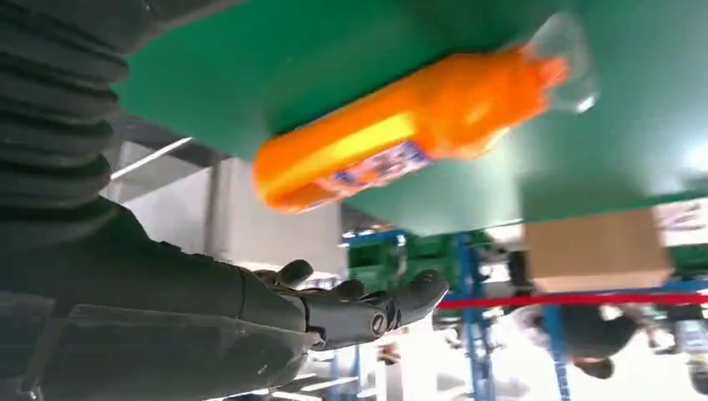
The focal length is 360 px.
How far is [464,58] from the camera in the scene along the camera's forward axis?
23.8 cm

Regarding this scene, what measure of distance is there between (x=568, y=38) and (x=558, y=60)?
0.015 meters

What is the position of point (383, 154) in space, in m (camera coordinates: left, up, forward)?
(-0.023, 0.038, 0.286)

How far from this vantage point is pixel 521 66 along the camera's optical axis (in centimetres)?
22.8

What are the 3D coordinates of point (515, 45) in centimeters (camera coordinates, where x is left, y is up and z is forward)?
(-10.9, 10.7, 24.3)

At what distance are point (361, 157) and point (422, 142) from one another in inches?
2.02

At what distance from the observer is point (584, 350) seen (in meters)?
2.690

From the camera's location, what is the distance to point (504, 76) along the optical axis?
0.227 meters

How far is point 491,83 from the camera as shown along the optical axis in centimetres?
22.9

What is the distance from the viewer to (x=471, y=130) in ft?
0.798

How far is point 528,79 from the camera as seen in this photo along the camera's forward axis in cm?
22.8

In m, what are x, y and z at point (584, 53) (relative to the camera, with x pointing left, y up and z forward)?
(-0.166, 0.108, 0.257)

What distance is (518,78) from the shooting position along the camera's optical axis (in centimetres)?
22.7

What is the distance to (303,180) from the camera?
32.8 cm
